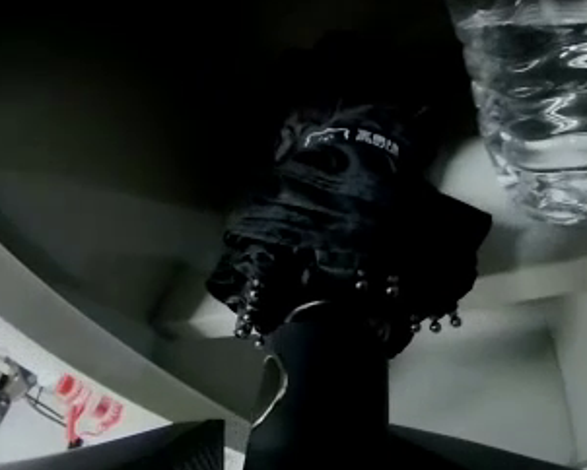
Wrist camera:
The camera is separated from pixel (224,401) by 20 cm.
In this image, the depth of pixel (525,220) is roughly 12 cm.
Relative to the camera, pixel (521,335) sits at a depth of 27 cm.
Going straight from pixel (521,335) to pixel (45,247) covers 43 cm.
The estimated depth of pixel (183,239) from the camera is 21 cm.
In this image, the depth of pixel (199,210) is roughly 22 cm.
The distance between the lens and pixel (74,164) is 15 cm.
